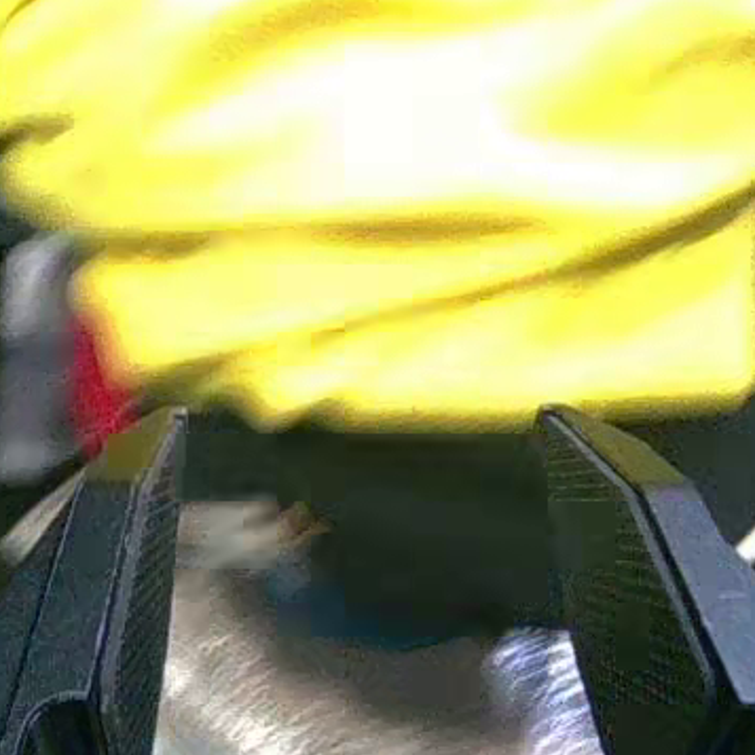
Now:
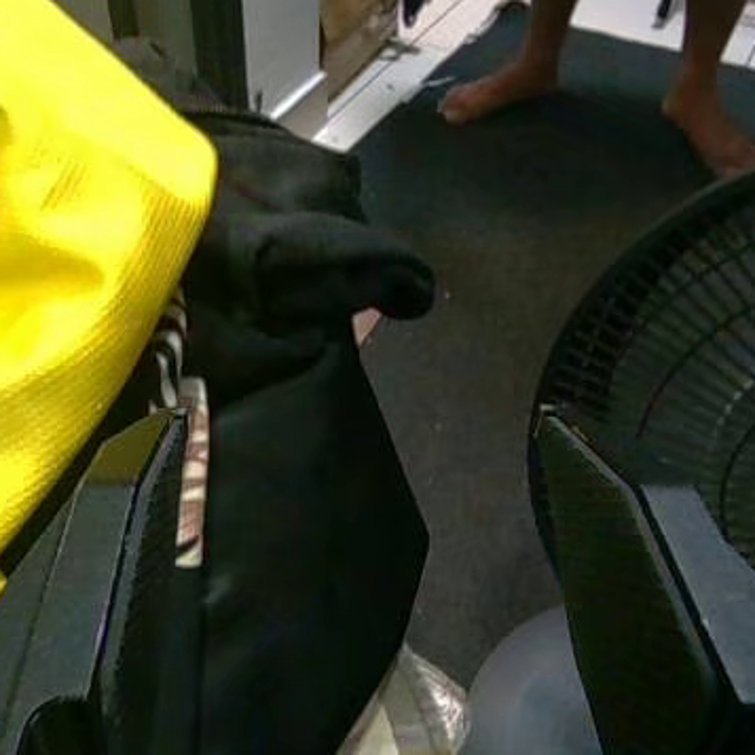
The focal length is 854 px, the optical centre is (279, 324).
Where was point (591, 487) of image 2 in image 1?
on the gripper
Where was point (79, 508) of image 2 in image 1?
on the gripper
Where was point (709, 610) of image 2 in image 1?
on the gripper
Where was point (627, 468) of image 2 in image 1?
on the gripper
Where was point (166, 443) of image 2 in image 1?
on the gripper
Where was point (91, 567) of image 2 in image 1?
on the gripper
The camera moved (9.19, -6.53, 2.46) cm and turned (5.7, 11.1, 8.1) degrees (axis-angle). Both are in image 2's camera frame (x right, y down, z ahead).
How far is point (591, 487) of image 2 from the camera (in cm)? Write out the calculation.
In image 1: it moves with the camera, so can't triangulate
Depth ≈ 9.5 cm
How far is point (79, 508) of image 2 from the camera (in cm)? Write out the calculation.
In image 1: it moves with the camera, so can't triangulate
Depth ≈ 8.5 cm
